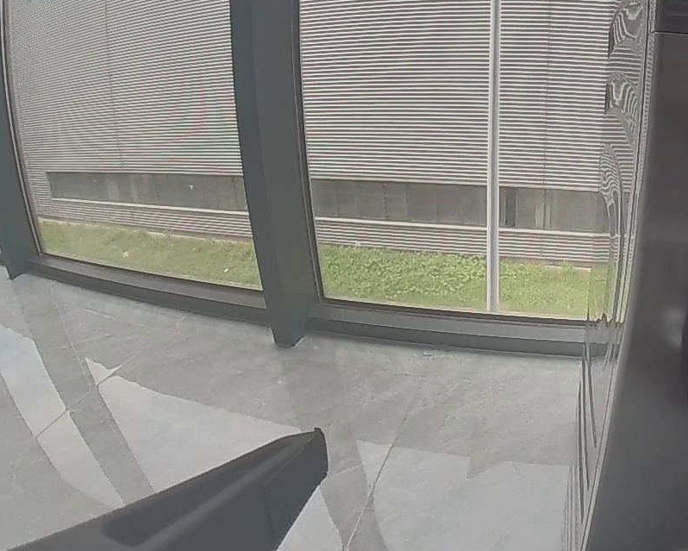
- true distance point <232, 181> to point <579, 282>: 97 cm
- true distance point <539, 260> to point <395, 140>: 45 cm
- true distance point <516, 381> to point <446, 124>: 62 cm
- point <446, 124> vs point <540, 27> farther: point <446, 124>
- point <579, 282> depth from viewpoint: 98 cm
